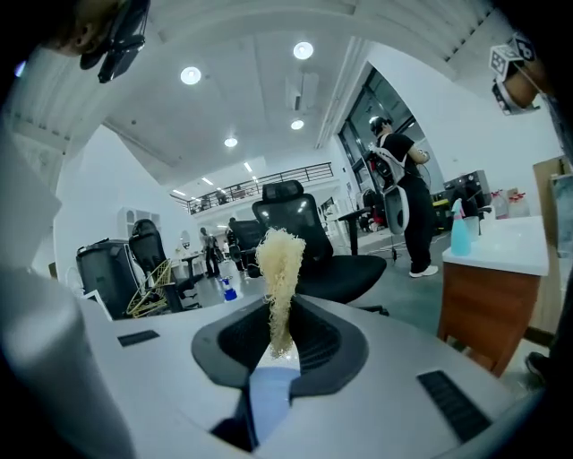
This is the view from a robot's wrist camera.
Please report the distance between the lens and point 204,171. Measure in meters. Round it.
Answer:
Point 204,171 sits about 5.62 m away.
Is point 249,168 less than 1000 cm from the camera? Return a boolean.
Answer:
True
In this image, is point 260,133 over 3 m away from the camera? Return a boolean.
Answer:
True
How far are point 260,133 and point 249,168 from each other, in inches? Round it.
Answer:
Looks like 66 in.
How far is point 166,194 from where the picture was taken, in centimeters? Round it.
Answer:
It's 312 cm away.
